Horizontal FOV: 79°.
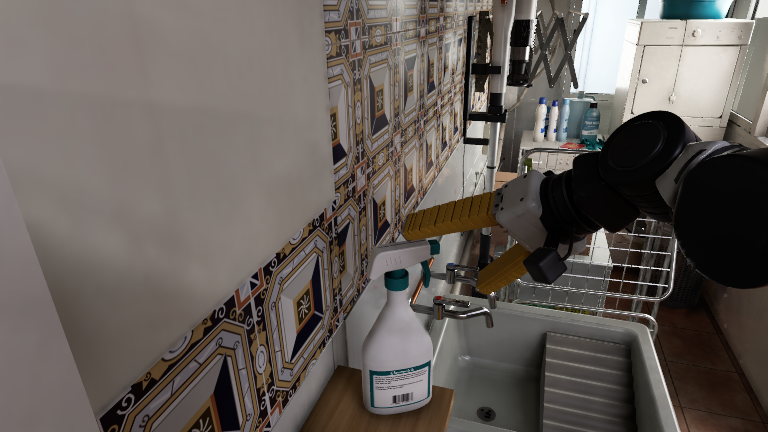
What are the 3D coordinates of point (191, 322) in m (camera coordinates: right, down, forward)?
(-0.175, 0.097, 0.428)

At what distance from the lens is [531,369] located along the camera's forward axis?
1.620 metres

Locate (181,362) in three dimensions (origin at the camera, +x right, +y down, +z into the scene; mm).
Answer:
(-180, 130, 418)

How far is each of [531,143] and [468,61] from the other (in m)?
1.877

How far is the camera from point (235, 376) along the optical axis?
1.653 ft

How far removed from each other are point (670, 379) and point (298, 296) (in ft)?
8.295

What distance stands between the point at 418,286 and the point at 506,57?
96.9cm

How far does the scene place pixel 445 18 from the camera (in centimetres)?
135.1

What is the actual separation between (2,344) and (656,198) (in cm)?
40.6

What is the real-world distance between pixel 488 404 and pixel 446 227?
3.930 feet

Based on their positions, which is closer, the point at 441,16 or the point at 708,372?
the point at 441,16

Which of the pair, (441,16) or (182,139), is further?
(441,16)

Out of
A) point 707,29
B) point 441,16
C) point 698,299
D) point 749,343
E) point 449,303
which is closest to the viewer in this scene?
point 449,303

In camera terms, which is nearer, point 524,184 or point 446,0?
point 524,184

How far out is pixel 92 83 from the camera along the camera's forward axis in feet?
1.008

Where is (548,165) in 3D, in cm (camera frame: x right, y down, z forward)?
(118.9, -36.5, 339.4)

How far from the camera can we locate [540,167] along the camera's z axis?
11.185ft

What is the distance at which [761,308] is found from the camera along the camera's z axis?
7.786 feet

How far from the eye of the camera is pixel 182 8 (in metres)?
0.376

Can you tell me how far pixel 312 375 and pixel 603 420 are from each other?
0.991m

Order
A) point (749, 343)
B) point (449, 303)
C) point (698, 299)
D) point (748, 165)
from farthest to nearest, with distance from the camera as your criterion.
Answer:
point (698, 299) → point (749, 343) → point (449, 303) → point (748, 165)

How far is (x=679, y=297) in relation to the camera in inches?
116.41

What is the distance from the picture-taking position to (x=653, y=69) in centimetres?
293.8
